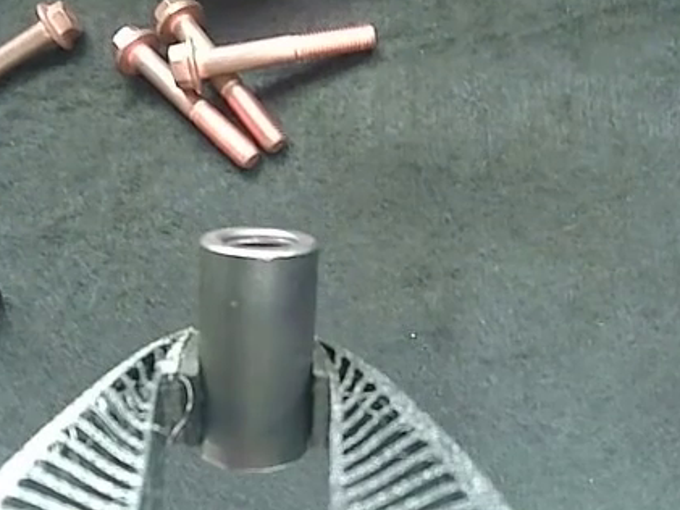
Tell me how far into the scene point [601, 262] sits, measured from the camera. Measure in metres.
0.240 meters.
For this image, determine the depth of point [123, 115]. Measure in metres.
0.293 meters.
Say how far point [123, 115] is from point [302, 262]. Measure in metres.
0.203 meters.
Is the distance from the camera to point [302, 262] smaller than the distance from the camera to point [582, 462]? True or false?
True.
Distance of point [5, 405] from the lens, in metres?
0.267 meters.
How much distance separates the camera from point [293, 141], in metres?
0.276 meters.
